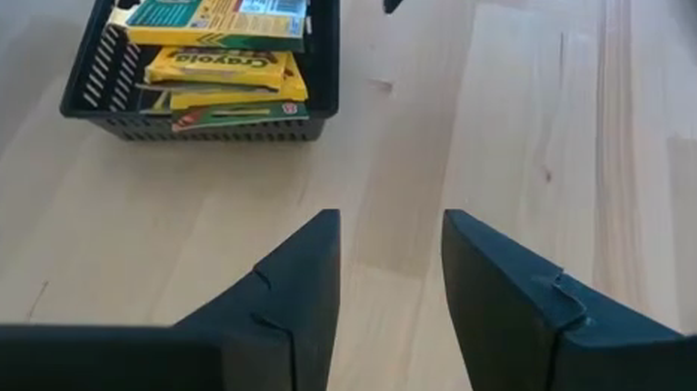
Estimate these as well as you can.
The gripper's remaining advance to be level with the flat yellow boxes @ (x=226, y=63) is 0.164 m.
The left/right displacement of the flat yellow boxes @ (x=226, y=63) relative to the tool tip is 0.075 m to the left.
